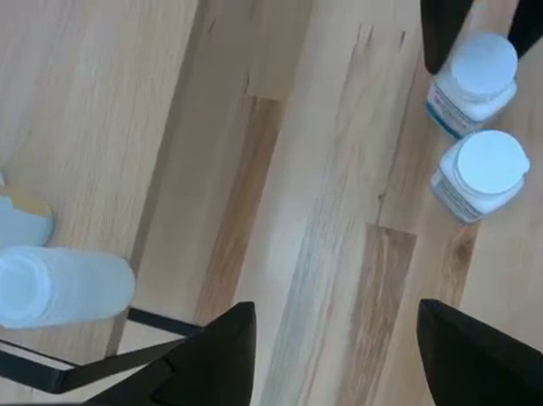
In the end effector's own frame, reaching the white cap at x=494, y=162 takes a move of 4.3 in to the right, 0.5 in up and 6.5 in forward.
